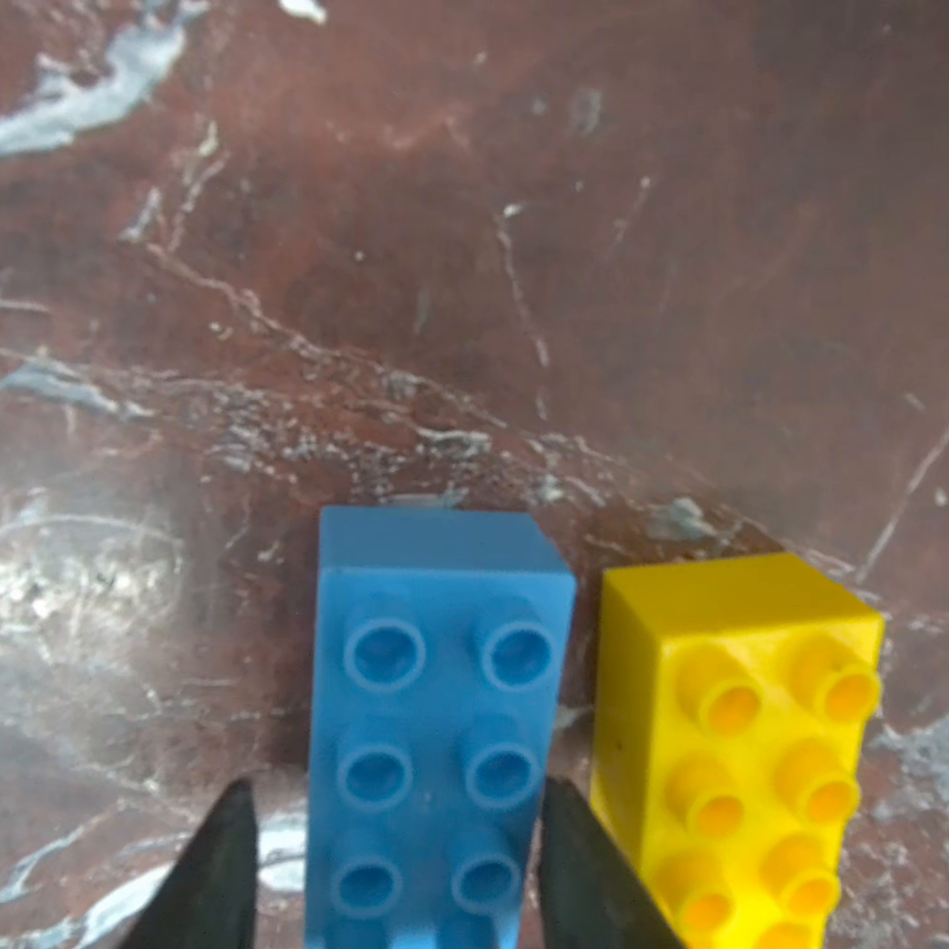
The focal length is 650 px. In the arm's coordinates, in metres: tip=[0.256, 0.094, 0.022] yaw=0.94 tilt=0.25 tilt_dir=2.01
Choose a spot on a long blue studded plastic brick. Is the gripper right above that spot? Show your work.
Long blue studded plastic brick: at (437, 674)
Going straight down, the gripper lands at: (400, 813)
Error right in the image ≈ 0.003 m
Error up in the image ≈ 0.026 m
Image right, in the arm's axes = (cos(yaw), sin(yaw)) = (cos(0.94), sin(0.94)) = (0.590, 0.808)
Image up, in the arm's axes = (-sin(yaw), cos(yaw)) = (-0.808, 0.590)
Move = error right * image right + error up * image up = 0.003 * (0.590, 0.808) + 0.026 * (-0.808, 0.590) = (-0.019, 0.018) m
Target = tip + move = (0.256, 0.094) + (-0.019, 0.018) = (0.237, 0.112) m
Length of the move = sqrt((-0.019)^2 + 0.018^2) = 0.026 m
Lined up (within 0.02 m)? 0.026 >= 0.02, so no
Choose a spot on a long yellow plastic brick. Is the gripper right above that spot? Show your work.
Long yellow plastic brick: at (737, 755)
Going straight down, the gripper lands at: (400, 813)
Error right in the image ≈ 0.046 m
Error up in the image ≈ 0.011 m
Image right, in the arm's axes = (cos(yaw), sin(yaw)) = (cos(0.94), sin(0.94)) = (0.590, 0.808)
Image up, in the arm's axes = (-sin(yaw), cos(yaw)) = (-0.808, 0.590)
Move = error right * image right + error up * image up = 0.046 * (0.590, 0.808) + 0.011 * (-0.808, 0.590) = (0.018, 0.044) m
Target = tip + move = (0.256, 0.094) + (0.018, 0.044) = (0.274, 0.138) m
Length of the move = sqrt(0.018^2 + 0.044^2) = 0.048 m
Lined up (within 0.02 m)? 0.048 >= 0.02, so no
